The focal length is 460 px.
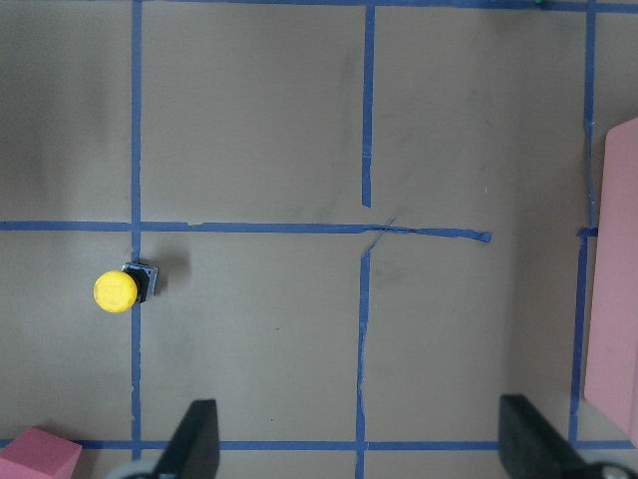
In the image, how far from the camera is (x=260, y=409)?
0.492m

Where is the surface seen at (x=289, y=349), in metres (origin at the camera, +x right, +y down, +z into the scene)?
(-0.033, 0.115, 0.490)

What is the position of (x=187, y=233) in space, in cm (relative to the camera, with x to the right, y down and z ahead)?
(-13.8, -0.8, 48.2)

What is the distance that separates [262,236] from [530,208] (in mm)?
285

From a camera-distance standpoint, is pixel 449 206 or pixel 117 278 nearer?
pixel 117 278

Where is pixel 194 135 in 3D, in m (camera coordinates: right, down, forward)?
(-0.129, -0.109, 0.477)

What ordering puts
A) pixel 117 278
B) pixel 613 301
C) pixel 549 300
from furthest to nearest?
pixel 549 300
pixel 613 301
pixel 117 278

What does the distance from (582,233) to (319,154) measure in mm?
293

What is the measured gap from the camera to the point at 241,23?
472 mm

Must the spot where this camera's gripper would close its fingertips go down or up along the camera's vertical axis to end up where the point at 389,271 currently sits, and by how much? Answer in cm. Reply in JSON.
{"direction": "up", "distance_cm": 2.5}

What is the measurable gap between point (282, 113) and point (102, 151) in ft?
0.621

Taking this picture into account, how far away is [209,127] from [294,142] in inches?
3.48

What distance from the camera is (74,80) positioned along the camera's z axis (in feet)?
1.544

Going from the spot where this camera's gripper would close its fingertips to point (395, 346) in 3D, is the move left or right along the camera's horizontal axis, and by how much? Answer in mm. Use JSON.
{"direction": "right", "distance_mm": 67}

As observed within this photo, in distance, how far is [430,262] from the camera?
0.490 metres

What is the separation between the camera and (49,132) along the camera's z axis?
0.472 metres

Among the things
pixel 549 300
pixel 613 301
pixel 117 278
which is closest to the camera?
pixel 117 278

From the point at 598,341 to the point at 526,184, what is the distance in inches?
7.10

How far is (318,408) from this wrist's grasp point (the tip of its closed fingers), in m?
0.355

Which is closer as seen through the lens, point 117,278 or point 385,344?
point 117,278

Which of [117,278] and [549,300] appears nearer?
[117,278]

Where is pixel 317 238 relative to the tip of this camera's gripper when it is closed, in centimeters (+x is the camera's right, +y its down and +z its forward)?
(-1.5, -6.1, 32.5)

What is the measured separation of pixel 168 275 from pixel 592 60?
498 millimetres

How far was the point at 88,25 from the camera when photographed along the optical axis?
46.8 cm

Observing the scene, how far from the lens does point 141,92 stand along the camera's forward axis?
0.473 metres

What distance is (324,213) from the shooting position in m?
0.484

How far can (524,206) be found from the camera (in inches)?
19.28
